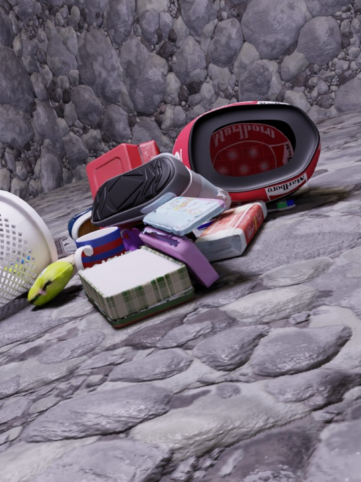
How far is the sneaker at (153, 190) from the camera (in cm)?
108.1
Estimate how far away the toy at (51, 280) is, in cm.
98.6
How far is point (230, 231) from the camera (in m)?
0.971
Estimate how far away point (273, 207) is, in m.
1.120
